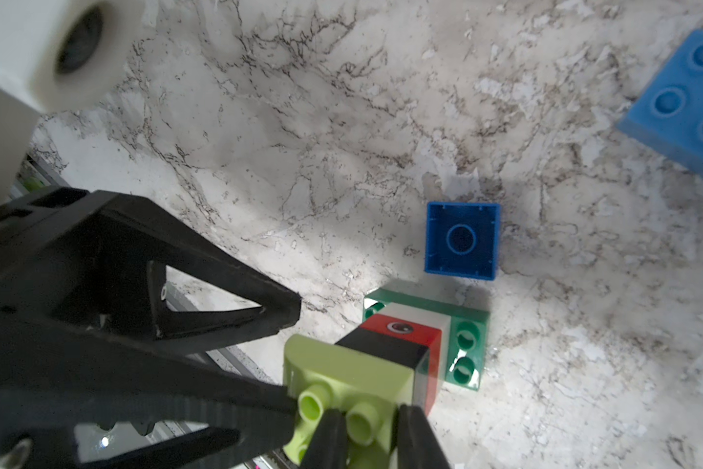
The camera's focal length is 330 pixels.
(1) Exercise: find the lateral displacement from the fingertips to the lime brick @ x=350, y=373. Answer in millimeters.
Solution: left 5
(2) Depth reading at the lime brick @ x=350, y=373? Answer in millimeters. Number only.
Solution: 97
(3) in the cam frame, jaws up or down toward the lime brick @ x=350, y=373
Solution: up
